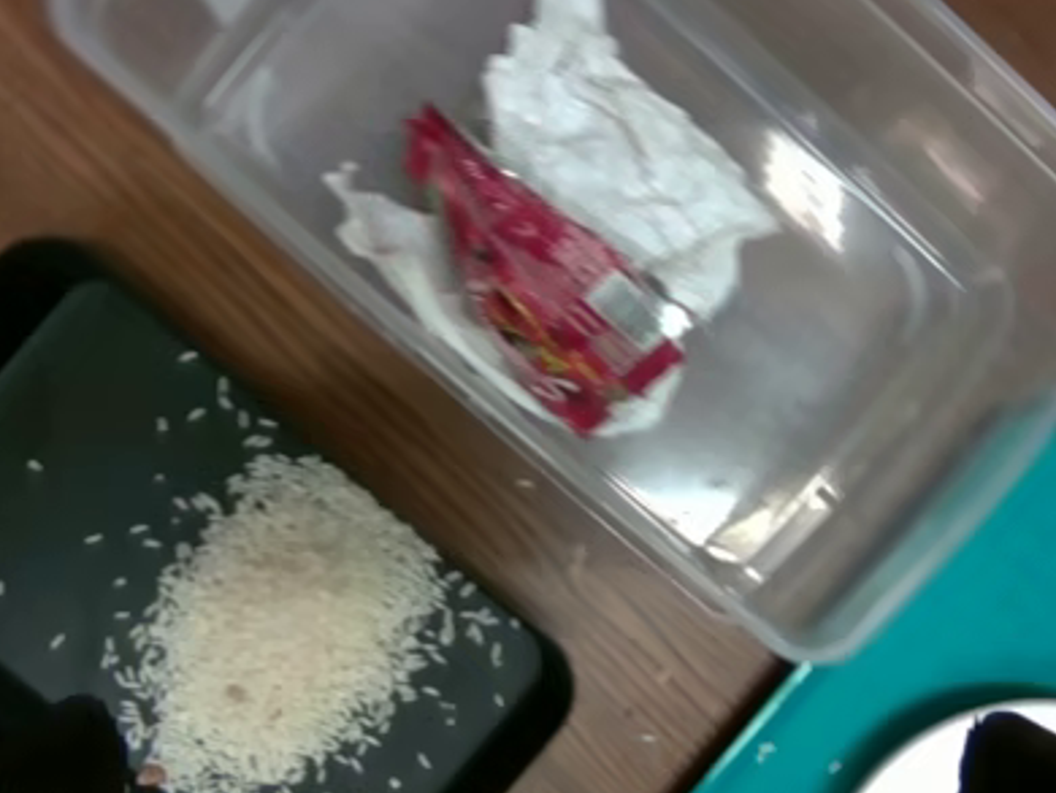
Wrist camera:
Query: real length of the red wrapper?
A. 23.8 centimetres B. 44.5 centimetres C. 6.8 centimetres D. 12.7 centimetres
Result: D. 12.7 centimetres
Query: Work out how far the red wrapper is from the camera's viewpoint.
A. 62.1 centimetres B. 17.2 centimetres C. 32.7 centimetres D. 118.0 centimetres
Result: C. 32.7 centimetres
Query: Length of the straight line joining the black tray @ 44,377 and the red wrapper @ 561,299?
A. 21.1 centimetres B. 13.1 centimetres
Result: A. 21.1 centimetres
